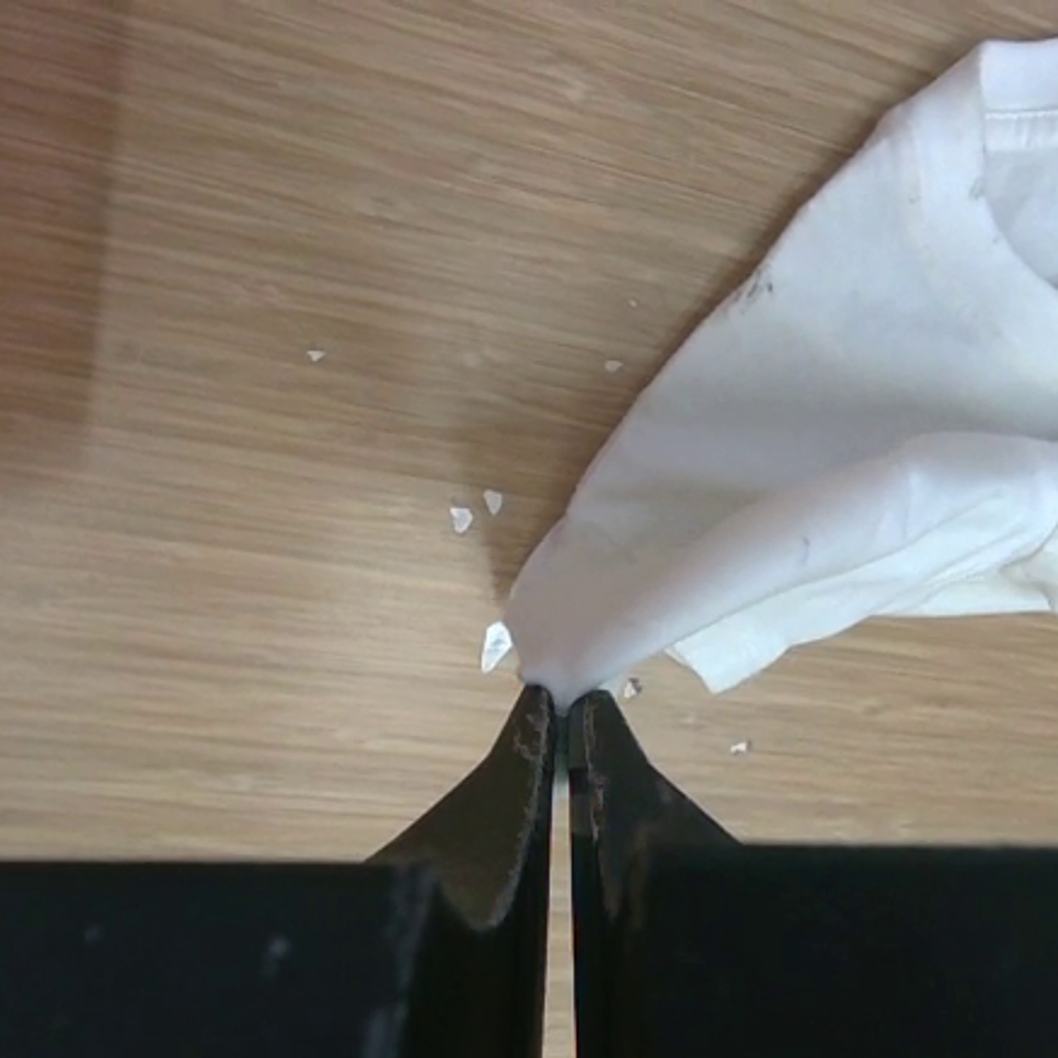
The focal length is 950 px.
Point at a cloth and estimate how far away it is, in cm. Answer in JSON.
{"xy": [1042, 361], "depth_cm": 29.3}
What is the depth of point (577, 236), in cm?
25.8
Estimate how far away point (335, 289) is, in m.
0.25
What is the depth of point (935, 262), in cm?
27.3
